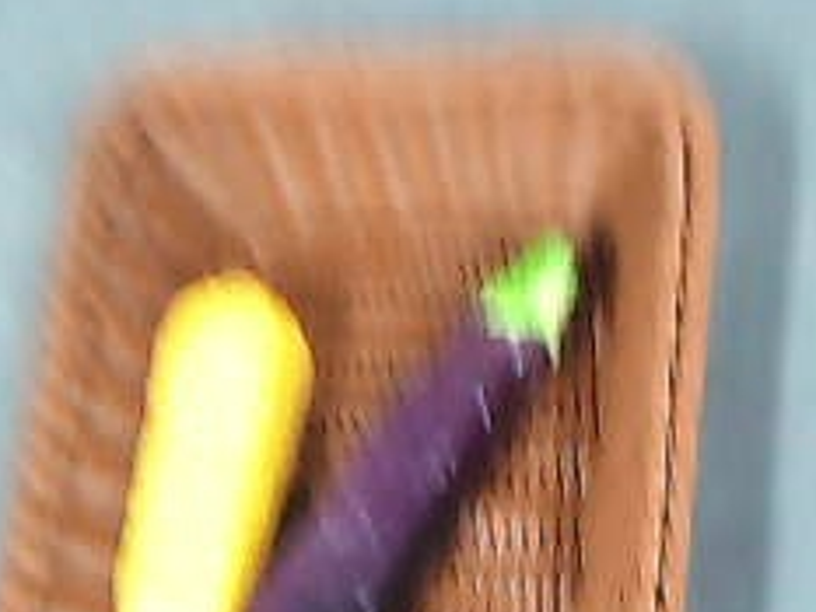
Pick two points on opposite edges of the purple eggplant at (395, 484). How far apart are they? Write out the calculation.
Actual size ~ 3.5 cm
Opposite edges: (347, 455), (451, 519)
Apparent size = sqrt((451 - 347)**2 + (519 - 455)**2) = 122 px
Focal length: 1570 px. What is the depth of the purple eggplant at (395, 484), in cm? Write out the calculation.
Depth = focal length * actual size / apparent size = 1570 * 3.5 / 122 = 45.0 cm
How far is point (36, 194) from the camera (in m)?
0.562
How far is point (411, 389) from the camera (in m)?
0.459
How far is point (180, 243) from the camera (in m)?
0.508
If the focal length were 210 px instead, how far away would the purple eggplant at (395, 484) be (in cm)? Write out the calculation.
Depth = focal length * actual size / apparent size = 210 * 3.5 / 122 = 6.0 cm
